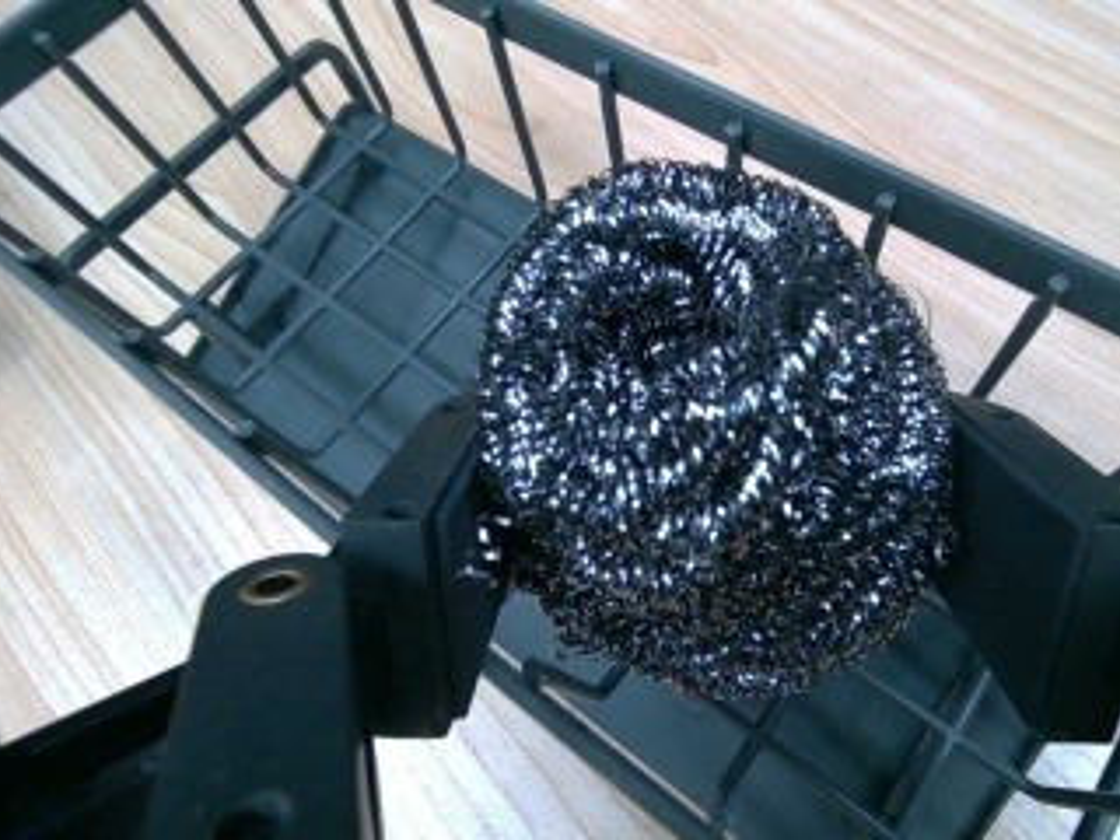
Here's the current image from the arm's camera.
Is the basket at (299, 341) closer to the camera or farther from it than the round steel wool scourer at (715, 421)?
Farther
Imagine someone sliding the round steel wool scourer at (715, 421) over to the basket at (299, 341). Right or left, in the image?
Left
Is the round steel wool scourer at (715, 421) narrow enough to fit between gripper fingers opened all the way to 3 cm? True or false?
False
